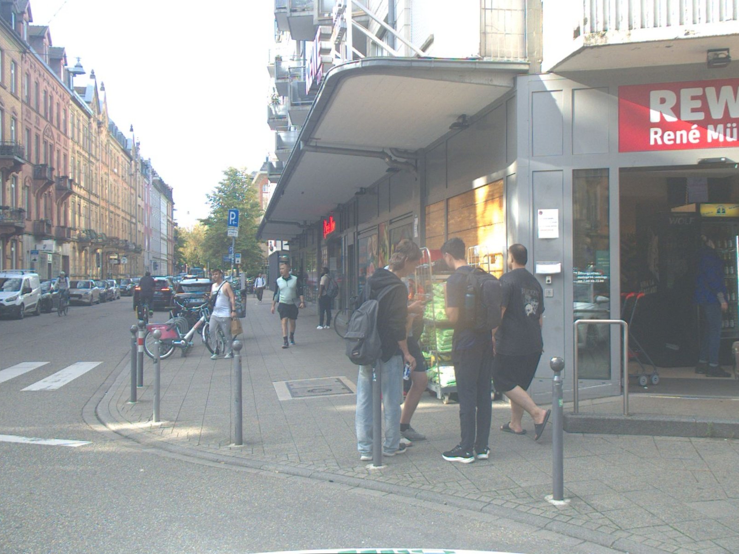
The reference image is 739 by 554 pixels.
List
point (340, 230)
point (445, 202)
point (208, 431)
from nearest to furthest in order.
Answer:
point (208, 431) → point (445, 202) → point (340, 230)

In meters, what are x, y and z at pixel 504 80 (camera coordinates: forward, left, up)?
(8.26, -1.49, 2.07)

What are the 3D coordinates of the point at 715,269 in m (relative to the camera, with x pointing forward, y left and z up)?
(9.13, -4.20, 0.09)

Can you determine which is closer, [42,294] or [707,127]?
[707,127]

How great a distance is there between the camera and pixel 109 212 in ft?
255

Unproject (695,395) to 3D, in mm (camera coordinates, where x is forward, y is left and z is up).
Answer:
(7812, -3384, -1177)

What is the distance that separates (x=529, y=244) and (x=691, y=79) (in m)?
2.63

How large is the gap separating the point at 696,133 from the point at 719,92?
458 mm

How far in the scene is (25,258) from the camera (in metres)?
45.4

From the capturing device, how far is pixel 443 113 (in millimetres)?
9681

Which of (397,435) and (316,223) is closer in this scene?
(397,435)

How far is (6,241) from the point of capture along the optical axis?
43.1m

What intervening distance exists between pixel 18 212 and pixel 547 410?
1654 inches

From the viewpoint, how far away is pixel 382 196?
1620 cm

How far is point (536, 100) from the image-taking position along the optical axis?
8.13m

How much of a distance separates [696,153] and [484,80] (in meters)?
2.32

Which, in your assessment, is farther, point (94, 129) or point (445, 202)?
point (94, 129)

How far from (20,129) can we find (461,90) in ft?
144

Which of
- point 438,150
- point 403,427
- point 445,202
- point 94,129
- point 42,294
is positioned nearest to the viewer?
point 403,427

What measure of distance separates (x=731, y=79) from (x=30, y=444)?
7825 mm

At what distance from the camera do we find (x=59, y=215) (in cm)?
5643

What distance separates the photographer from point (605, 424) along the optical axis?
689cm

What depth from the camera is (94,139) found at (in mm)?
69961
